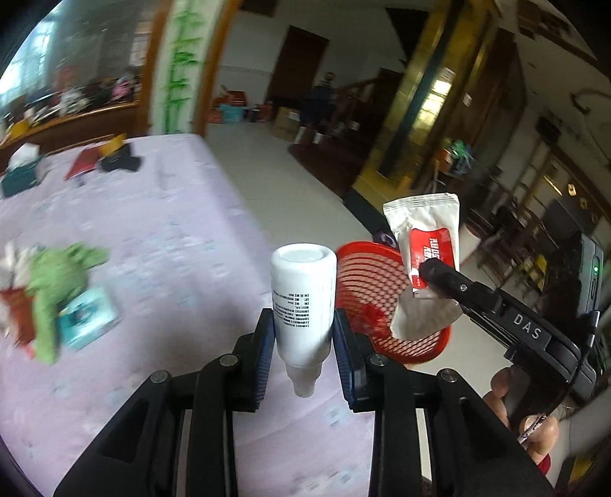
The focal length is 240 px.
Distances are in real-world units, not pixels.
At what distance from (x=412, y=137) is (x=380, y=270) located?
1612 millimetres

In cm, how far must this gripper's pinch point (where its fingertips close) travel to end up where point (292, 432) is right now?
12.4

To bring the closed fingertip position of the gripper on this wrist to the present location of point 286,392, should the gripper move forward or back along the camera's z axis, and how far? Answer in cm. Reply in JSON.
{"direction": "forward", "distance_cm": 5.9}

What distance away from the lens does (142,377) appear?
155 mm

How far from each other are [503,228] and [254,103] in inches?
182.19

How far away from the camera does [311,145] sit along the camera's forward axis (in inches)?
115.82

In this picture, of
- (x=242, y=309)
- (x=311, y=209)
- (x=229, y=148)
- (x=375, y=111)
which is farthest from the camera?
(x=375, y=111)

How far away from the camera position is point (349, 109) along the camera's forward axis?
2746 millimetres

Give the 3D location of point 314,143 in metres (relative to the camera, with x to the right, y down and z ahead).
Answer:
(0.144, -1.505, 2.960)

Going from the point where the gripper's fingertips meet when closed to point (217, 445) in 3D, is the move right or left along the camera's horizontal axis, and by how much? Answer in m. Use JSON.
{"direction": "left", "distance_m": 0.022}

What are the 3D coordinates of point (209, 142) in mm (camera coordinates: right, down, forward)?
(-1200, -1416, 2563)

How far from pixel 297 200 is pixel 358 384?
6.759 ft

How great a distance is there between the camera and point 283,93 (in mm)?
3823

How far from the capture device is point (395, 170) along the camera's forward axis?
171.7cm

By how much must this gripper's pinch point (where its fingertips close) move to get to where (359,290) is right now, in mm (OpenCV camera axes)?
(98, 29, 279)

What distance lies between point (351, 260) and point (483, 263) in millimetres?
3097

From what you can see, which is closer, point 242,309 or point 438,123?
point 242,309

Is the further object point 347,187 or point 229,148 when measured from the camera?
point 229,148

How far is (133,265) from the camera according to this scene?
0.236m

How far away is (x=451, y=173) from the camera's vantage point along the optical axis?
1.834 metres

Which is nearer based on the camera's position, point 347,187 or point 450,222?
point 450,222

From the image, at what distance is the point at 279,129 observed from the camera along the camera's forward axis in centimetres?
322.8

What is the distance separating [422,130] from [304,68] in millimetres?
3619

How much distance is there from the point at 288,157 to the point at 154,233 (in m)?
2.762

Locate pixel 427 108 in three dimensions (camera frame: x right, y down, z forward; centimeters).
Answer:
(91.3, -108.1, 132.4)

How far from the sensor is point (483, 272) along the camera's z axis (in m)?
2.341

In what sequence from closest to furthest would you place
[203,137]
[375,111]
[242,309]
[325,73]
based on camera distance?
1. [242,309]
2. [203,137]
3. [375,111]
4. [325,73]
